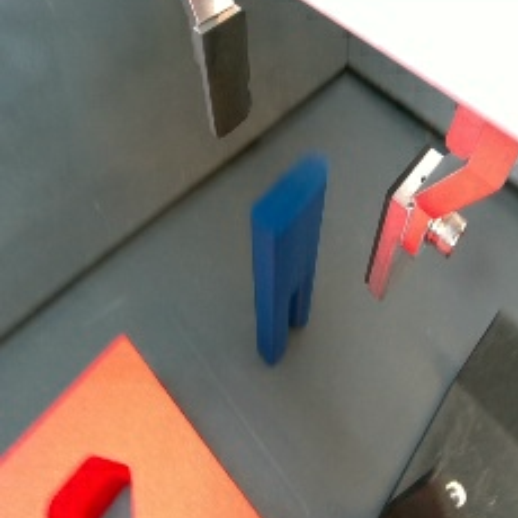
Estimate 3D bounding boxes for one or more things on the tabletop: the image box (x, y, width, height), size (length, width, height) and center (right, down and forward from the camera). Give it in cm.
- blue plastic block: [252, 155, 75, 210], [4.0, 1.5, 10.0], [1.6, 0.9, 18.7] cm

